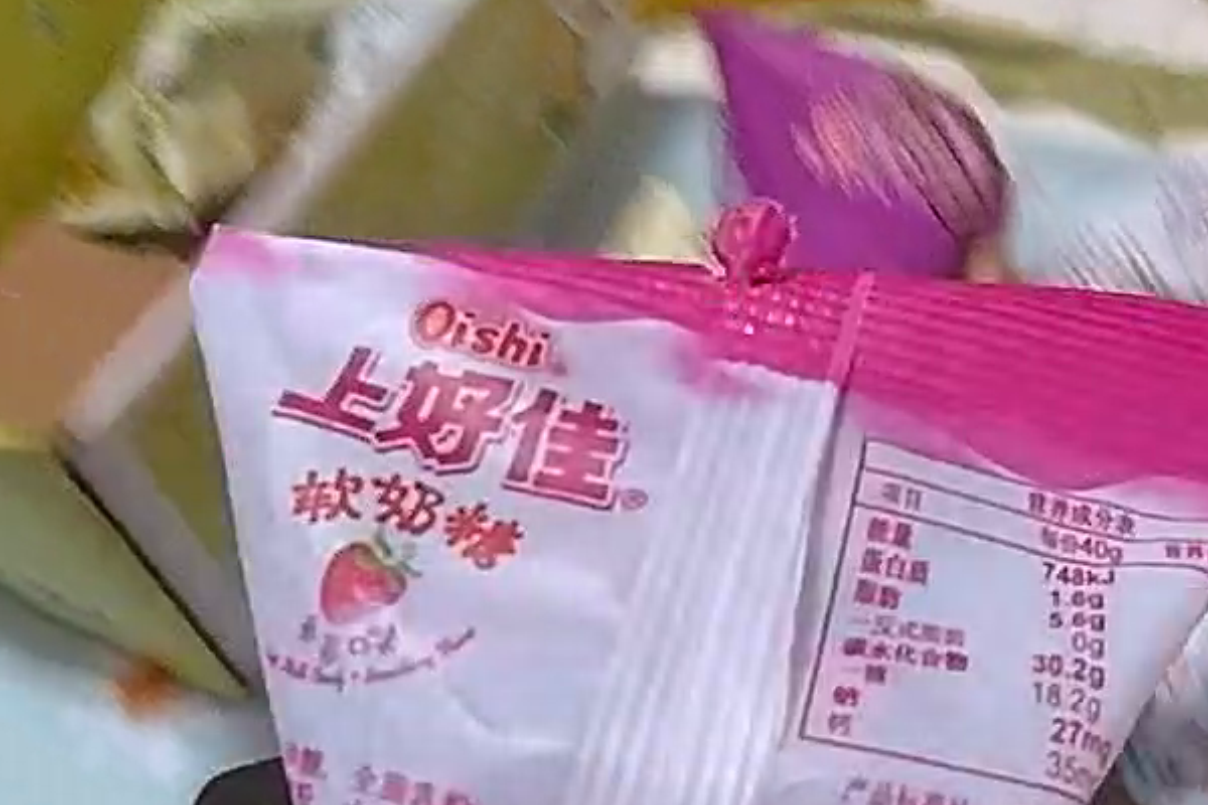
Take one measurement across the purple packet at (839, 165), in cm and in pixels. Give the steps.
Physical size ≈ 7.5 cm
Edges: (727, 119), (997, 230)
Size in the image = √((997 − 727)² + (230 − 119)²) = 292 px
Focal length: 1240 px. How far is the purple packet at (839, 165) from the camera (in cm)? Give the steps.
Distance from the camera = focal length × physical size / size in the image = 1240 × 7.5 / 292 = 31.8 cm
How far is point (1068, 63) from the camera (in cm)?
68.9
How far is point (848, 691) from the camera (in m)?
0.080
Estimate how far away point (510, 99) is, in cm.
36.8
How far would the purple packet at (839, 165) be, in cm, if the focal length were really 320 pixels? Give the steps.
Distance from the camera = focal length × physical size / size in the image = 320 × 7.5 / 292 = 8.2 cm
